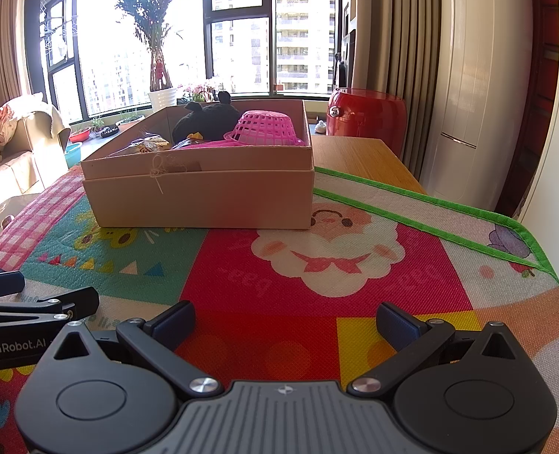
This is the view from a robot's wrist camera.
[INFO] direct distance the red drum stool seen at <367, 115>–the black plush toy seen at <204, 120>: 60.6 cm
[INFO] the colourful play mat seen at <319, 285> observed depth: 17.4 cm
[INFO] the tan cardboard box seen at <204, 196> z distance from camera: 20.3 cm
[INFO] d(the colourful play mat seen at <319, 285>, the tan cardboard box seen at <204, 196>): 10.6 cm
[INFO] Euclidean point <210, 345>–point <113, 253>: 12.6 cm
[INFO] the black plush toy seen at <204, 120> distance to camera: 29.3 cm
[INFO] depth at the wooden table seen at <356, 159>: 36.1 cm
